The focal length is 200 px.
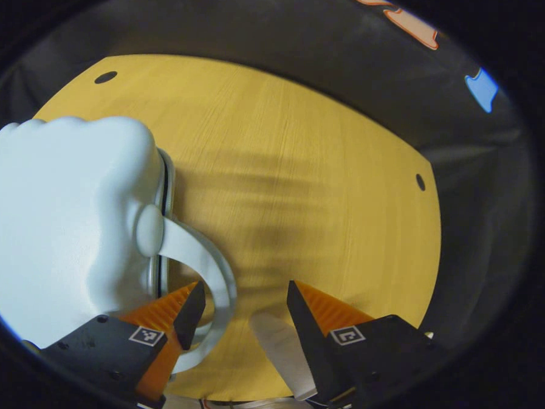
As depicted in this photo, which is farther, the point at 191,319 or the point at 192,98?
the point at 192,98

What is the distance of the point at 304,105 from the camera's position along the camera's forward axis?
1.056ft

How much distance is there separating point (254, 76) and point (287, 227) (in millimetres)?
327

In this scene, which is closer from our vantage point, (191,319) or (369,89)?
(191,319)

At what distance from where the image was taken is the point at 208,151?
23.7 cm

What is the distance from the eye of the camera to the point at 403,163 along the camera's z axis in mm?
399

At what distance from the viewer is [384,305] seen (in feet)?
0.913

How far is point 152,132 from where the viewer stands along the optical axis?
21.6cm

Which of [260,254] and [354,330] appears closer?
[354,330]

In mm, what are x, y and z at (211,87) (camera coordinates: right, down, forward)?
(-96, -232, 267)

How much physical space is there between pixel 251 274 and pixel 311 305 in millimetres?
122

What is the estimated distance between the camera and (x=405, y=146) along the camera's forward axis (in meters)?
0.431

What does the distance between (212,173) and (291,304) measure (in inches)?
7.43

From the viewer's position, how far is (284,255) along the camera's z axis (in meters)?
0.237

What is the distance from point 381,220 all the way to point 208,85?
0.409 m

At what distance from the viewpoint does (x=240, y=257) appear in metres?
0.217

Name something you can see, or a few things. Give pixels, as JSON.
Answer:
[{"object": "shut pale suitcase", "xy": [57, 226]}]

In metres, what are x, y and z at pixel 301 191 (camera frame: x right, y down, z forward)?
(0.041, -0.021, 0.269)
